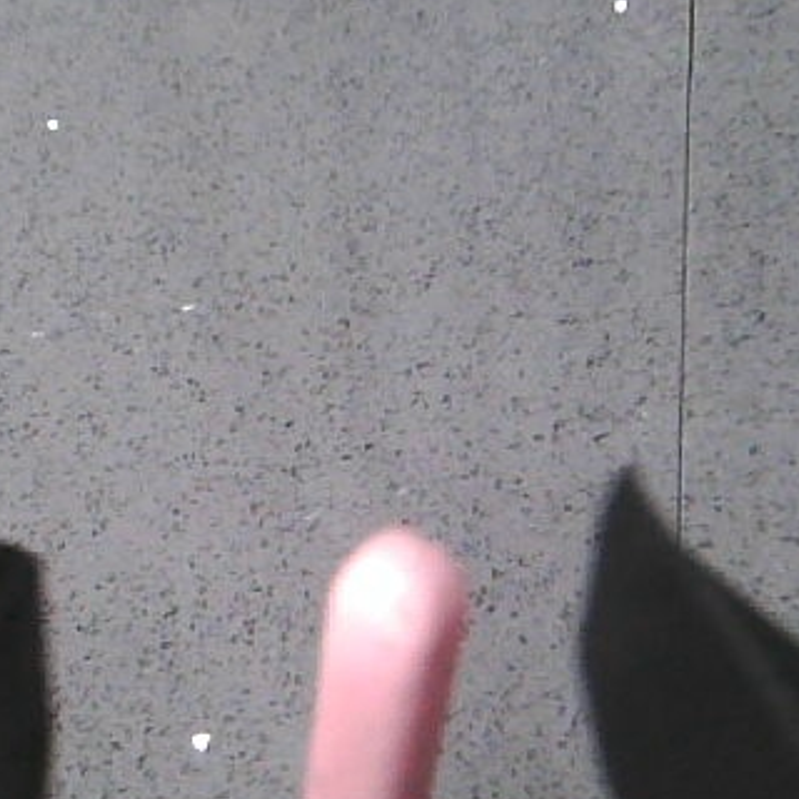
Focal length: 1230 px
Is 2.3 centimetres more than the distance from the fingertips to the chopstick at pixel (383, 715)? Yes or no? no
